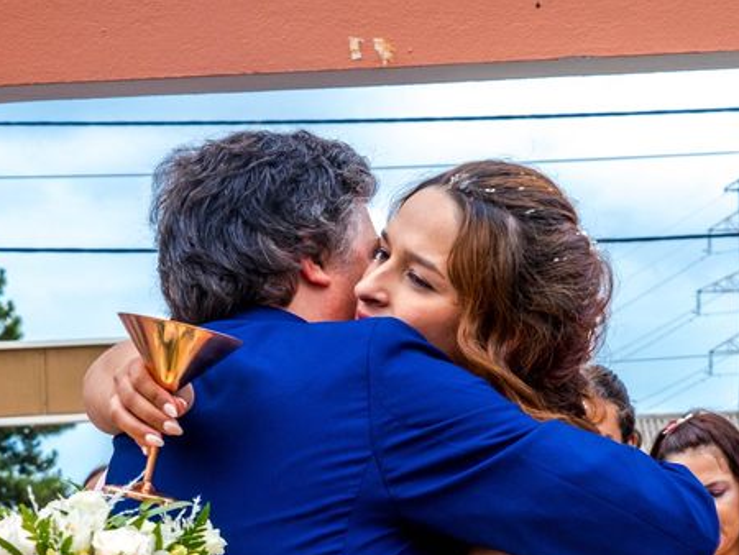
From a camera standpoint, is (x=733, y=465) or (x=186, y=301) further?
(x=733, y=465)

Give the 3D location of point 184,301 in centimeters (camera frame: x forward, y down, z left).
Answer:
(279, 4, 31)

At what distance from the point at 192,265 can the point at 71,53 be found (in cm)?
294

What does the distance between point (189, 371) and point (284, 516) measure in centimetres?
26

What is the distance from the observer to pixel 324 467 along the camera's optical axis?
2.48 m

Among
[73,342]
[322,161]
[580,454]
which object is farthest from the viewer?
[73,342]

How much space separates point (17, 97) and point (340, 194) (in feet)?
9.93

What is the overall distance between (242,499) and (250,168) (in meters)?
0.61

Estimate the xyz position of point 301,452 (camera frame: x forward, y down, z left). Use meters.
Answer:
(2.50, 0.26, 0.10)

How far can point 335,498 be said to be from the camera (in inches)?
97.2

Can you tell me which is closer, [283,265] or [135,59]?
[283,265]

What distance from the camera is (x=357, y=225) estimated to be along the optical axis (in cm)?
287

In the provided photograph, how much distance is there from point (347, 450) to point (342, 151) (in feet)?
2.27

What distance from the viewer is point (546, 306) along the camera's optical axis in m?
2.71

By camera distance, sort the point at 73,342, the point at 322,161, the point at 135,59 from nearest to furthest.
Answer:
the point at 322,161
the point at 135,59
the point at 73,342

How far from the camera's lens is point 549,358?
9.02 feet

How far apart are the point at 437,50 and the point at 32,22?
4.49 feet

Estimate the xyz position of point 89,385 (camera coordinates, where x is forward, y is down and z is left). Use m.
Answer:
(3.11, 0.20, 0.53)

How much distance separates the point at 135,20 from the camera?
5545mm

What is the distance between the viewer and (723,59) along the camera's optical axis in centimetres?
563

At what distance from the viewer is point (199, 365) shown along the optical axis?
2485 millimetres

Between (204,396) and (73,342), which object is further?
(73,342)

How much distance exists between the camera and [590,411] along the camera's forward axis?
352cm
